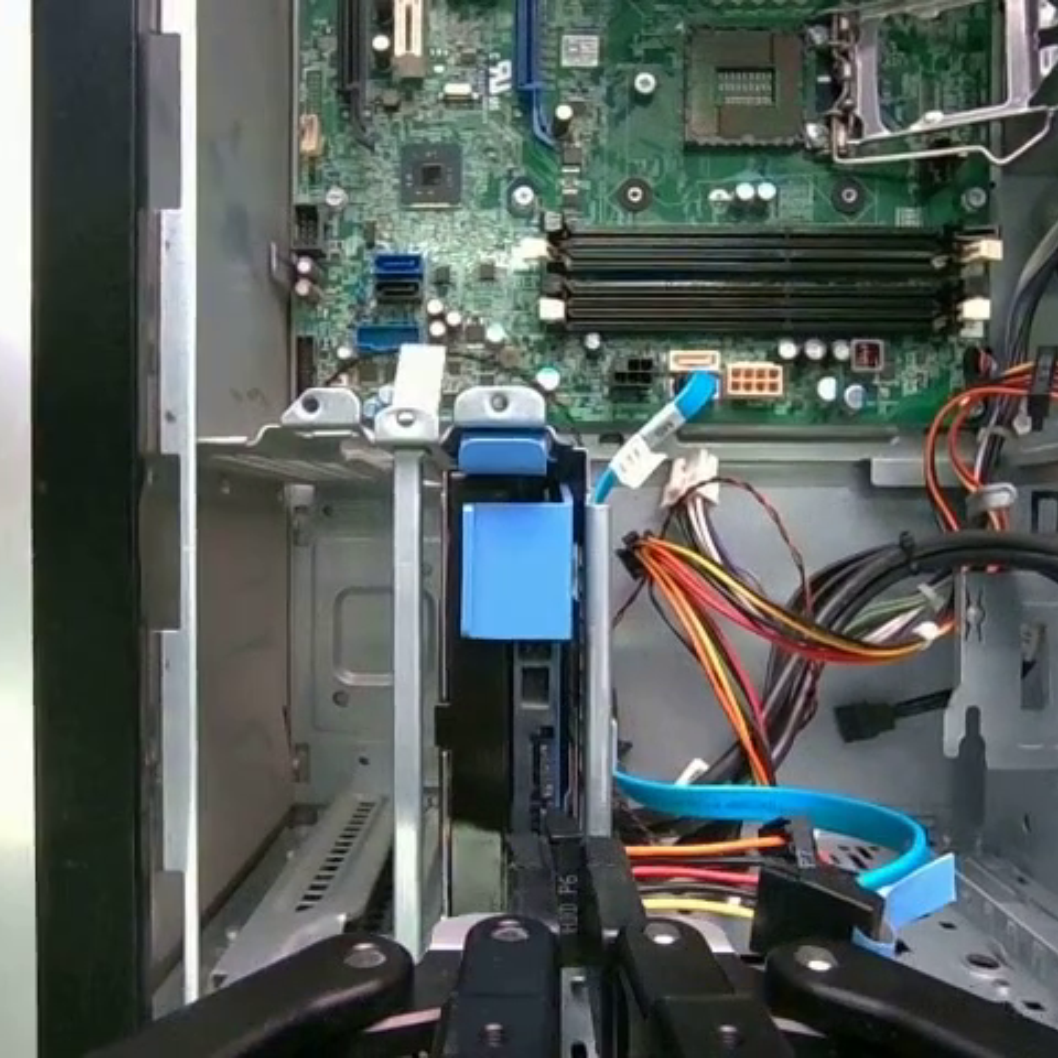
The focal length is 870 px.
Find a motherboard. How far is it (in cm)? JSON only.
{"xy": [591, 197], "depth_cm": 30.7}
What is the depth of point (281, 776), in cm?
29.7
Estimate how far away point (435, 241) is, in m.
0.308
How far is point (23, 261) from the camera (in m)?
0.330
